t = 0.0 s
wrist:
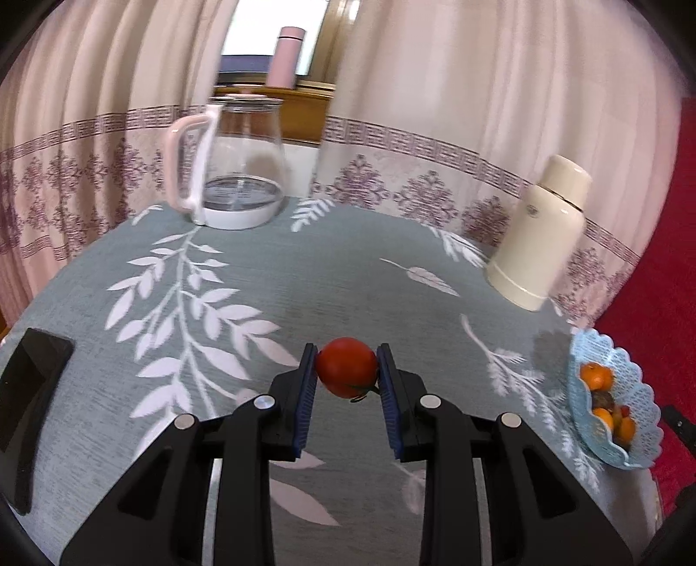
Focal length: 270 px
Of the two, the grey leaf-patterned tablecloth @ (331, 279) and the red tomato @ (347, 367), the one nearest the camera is the red tomato.
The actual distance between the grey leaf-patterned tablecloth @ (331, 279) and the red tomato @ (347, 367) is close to 0.198 m.
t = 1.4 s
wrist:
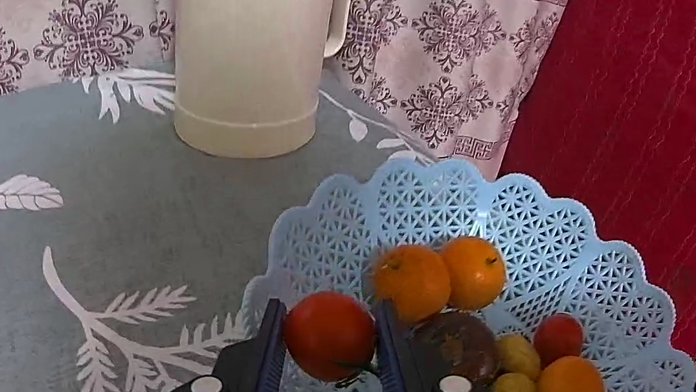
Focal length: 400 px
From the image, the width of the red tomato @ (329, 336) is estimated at 0.026 m.
